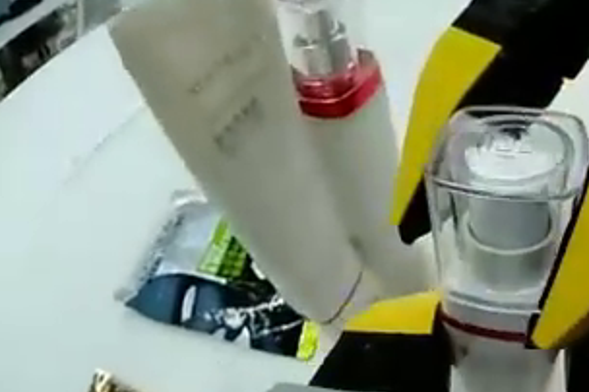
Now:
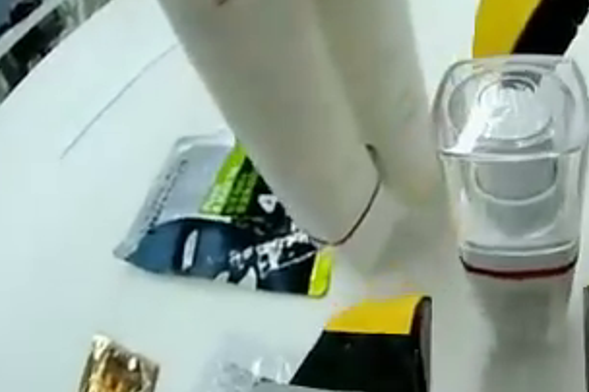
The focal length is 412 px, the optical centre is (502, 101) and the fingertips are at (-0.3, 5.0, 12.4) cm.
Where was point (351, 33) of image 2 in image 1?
[339, 157]
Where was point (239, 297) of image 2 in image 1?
[234, 353]
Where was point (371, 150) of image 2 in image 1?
[355, 246]
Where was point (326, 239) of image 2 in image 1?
[312, 318]
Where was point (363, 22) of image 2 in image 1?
[350, 148]
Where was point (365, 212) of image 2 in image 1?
[347, 298]
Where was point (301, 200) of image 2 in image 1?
[290, 290]
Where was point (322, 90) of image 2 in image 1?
[311, 200]
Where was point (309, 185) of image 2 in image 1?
[298, 281]
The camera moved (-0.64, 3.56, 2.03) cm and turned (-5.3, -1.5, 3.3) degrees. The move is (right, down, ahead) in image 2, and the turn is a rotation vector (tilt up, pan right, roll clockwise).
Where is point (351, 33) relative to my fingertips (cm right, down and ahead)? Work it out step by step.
Same point in image 1: (339, 157)
Lens distortion: too large to triangulate
Depth by eye ≈ 13.8 cm
Right of the camera ≈ -5.4 cm
Down from the camera ≈ -2.4 cm
From the fingertips = (right, down, depth) - fingertips = (-5.4, -2.4, 13.8) - (-0.3, 5.0, 12.4) = (-5.1, -7.4, 1.4) cm
Between the fingers? no
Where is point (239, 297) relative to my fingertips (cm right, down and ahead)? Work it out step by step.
Same point in image 1: (234, 353)
Lens distortion: too large to triangulate
Depth by eye ≈ 15.6 cm
Right of the camera ≈ -13.1 cm
Down from the camera ≈ 9.7 cm
From the fingertips = (right, down, depth) - fingertips = (-13.1, 9.7, 15.6) - (-0.3, 5.0, 12.4) = (-12.8, 4.7, 3.2) cm
Between the fingers? no
